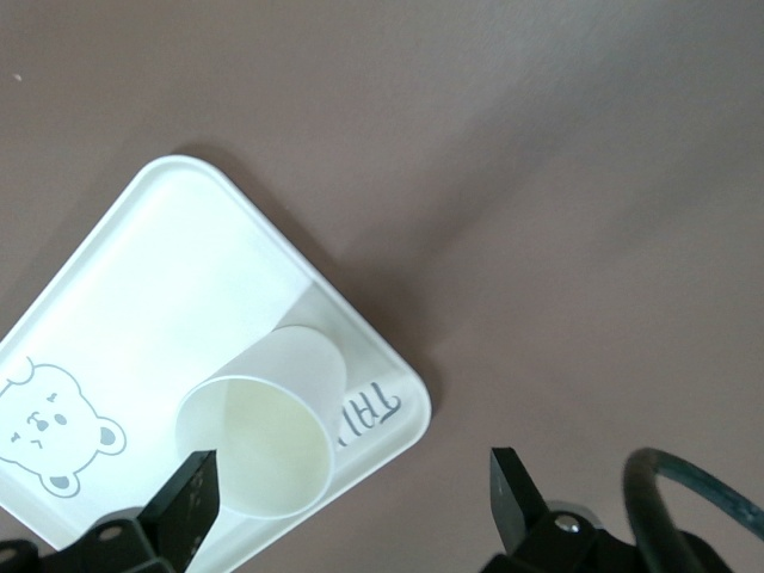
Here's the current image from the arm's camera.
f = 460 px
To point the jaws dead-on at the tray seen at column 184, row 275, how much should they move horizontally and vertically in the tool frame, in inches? 4.2 inches to the left, 2.1 inches up
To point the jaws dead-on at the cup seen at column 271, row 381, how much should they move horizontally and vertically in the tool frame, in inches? 1.5 inches to the left, 0.6 inches up
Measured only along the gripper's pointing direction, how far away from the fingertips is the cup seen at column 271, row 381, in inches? about 1.6 inches
